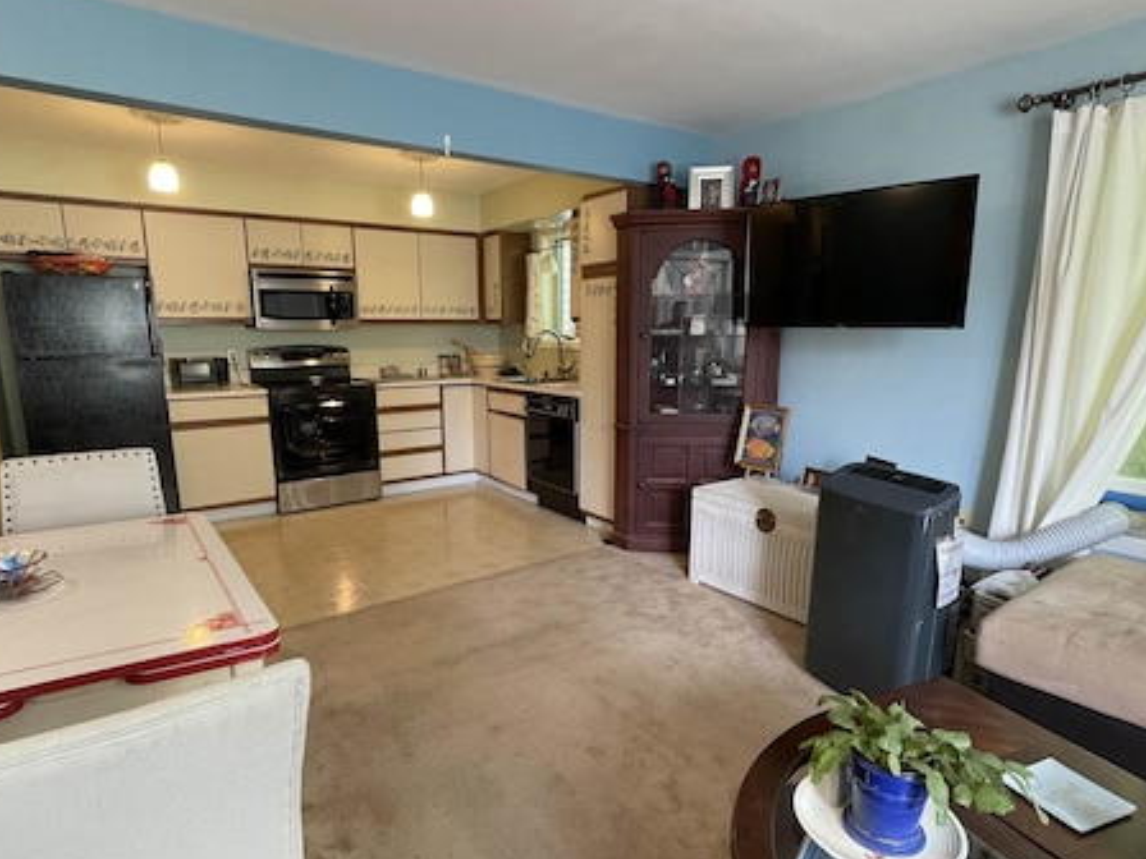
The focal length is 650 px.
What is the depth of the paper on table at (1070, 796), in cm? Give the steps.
Edge pixels: (1005, 778), (1136, 811)
Real size ≈ 25.0 cm
Size in pixels = sqrt((1136 - 1005)^2 + (811 - 778)^2) = 135 px
Distance from the camera = focal length * real size / size in pixels = 650 * 25.0 / 135 = 120.4 cm
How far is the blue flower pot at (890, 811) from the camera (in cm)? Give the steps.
Edge pixels: (853, 753), (922, 850)
Real size ≈ 19.3 cm
Size in pixels = sqrt((922 - 853)^2 + (850 - 753)^2) = 119 px
Distance from the camera = focal length * real size / size in pixels = 650 * 19.3 / 119 = 105.4 cm
